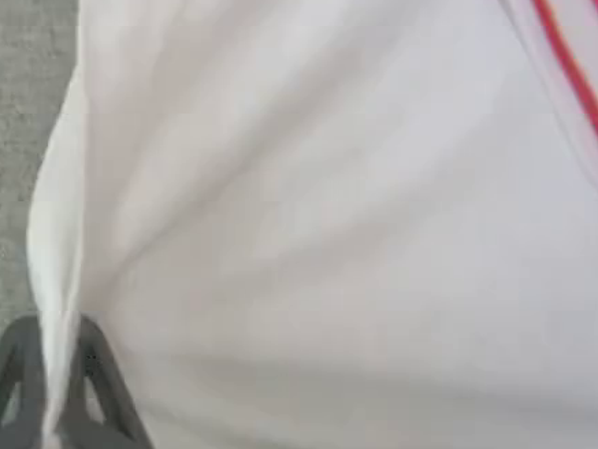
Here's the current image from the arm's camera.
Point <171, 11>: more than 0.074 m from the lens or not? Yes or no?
yes
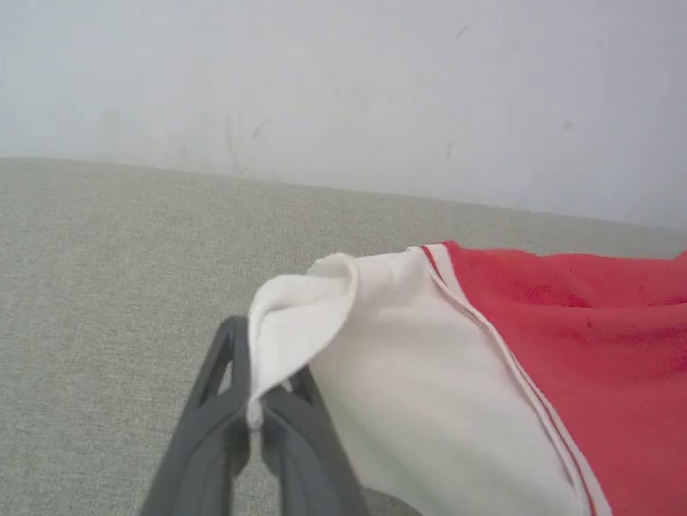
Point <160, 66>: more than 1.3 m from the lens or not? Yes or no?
no
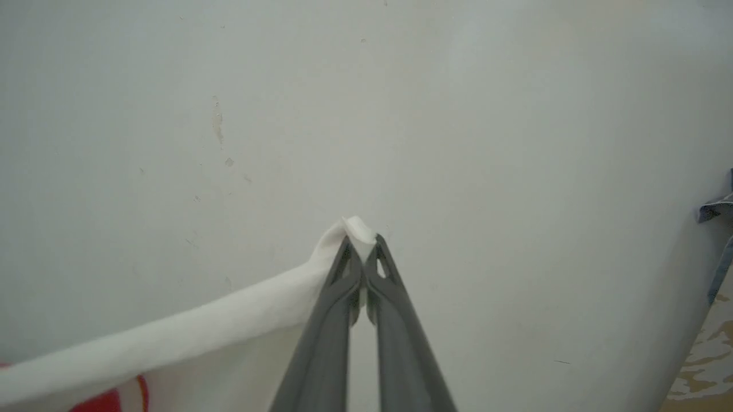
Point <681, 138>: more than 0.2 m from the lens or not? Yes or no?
yes
